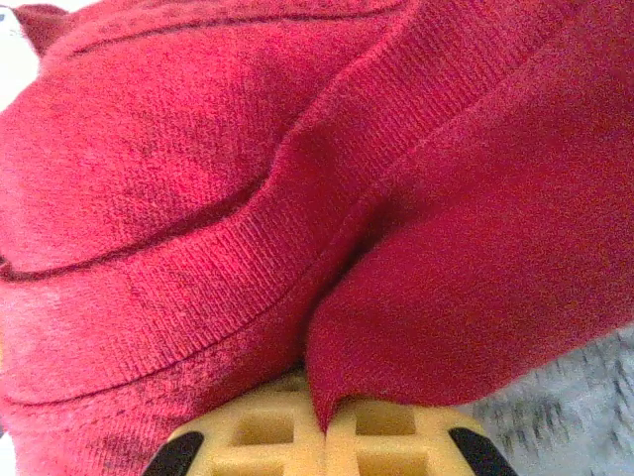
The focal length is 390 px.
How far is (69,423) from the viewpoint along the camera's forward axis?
6.8cm

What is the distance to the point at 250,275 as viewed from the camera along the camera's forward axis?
67mm

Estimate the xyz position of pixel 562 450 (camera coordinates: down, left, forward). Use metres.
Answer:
(0.042, -0.048, 0.076)

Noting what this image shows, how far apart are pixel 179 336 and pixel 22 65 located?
192 mm

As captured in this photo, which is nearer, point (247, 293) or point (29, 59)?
point (247, 293)

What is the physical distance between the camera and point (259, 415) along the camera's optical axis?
7.0cm

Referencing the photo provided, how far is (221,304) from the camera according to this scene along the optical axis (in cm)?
6.7

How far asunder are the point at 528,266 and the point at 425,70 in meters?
0.038

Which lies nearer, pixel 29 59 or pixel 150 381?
pixel 150 381

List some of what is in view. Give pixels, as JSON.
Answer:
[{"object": "cloth", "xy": [297, 198]}]

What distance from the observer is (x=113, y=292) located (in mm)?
65

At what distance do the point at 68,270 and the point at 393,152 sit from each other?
6.0 cm

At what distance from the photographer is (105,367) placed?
0.219 feet

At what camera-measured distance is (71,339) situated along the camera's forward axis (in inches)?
2.60

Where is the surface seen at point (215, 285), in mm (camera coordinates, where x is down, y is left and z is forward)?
(8, 18, 66)

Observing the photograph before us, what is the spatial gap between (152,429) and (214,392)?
0.013m

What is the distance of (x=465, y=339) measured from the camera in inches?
2.72
